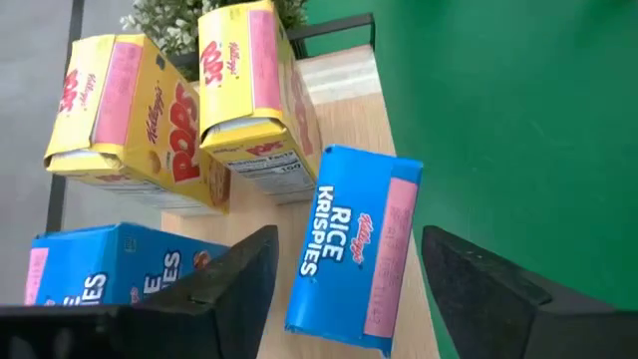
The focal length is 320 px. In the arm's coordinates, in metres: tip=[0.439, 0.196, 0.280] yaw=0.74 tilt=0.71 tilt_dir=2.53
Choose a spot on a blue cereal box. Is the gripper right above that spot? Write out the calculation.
Blue cereal box: at (346, 288)
Where the gripper would land: (353, 241)
Offset right in the image ≈ -0.004 m
Offset up in the image ≈ -0.016 m
Image right, in the arm's axes = (cos(yaw), sin(yaw)) = (cos(0.74), sin(0.74)) = (0.738, 0.674)
Image up, in the arm's axes = (-sin(yaw), cos(yaw)) = (-0.674, 0.738)
Move = offset right × image right + offset up × image up = -0.004 × (0.738, 0.674) + (-0.016) × (-0.674, 0.738) = (0.008, -0.015) m
Goal = tip + move = (0.439, 0.196) + (0.008, -0.015) = (0.447, 0.181) m
Length of the move = √(0.008² + (-0.015)²) = 0.017 m
Lined up (within 0.02 m)? 0.017 < 0.02, so yes
